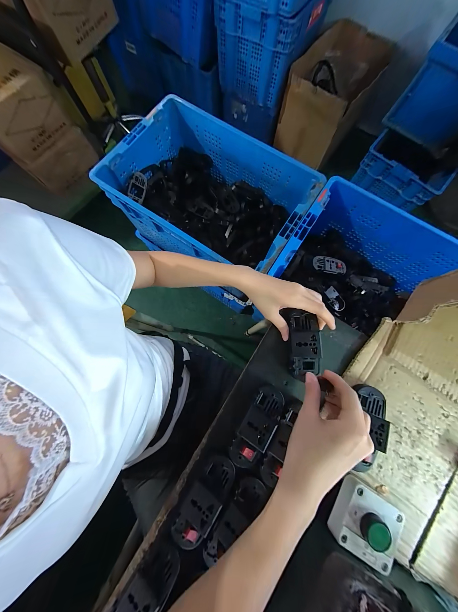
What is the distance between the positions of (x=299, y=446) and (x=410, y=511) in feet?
0.798

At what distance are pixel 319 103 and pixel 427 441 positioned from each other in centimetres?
139.6

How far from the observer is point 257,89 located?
1.036 metres

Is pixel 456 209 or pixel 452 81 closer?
pixel 452 81

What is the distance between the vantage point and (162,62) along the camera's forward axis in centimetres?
114.1

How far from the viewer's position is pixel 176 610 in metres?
0.176

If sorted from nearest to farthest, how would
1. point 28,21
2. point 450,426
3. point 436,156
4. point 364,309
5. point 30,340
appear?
point 30,340 < point 450,426 < point 364,309 < point 28,21 < point 436,156

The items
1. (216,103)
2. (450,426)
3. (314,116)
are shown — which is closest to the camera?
(450,426)

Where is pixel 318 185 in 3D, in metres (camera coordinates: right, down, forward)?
(0.256, -0.342, 0.555)

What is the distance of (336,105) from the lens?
94.3 centimetres

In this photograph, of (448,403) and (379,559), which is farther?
(448,403)

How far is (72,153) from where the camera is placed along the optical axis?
94.0 centimetres

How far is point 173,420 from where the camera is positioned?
0.373 meters

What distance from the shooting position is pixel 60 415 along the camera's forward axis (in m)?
0.151

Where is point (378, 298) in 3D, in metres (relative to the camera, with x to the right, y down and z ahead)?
(0.474, -0.024, 0.617)

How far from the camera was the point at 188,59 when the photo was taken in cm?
108.8

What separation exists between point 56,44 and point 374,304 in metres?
1.462

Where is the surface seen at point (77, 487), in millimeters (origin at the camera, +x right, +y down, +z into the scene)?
(-128, 154, 165)

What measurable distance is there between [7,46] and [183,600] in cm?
163.0

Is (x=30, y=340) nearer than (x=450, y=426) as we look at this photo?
Yes

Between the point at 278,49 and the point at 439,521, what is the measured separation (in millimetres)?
1545

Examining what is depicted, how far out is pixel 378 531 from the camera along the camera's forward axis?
0.219 metres

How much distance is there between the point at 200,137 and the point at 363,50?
1.163 metres
